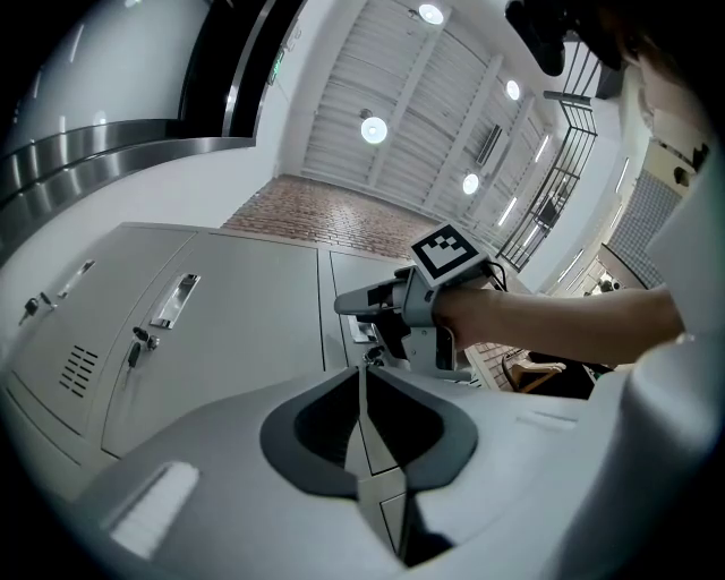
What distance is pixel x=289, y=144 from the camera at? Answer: Close to 263.2cm.
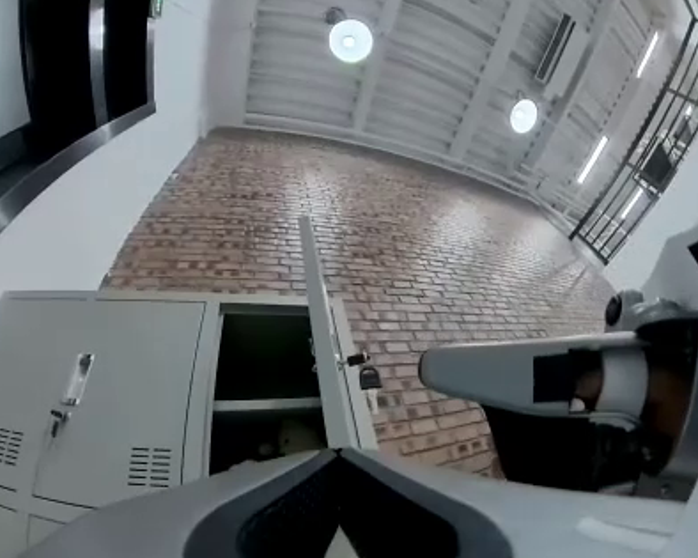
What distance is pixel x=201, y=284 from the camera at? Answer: Close to 112.7cm.
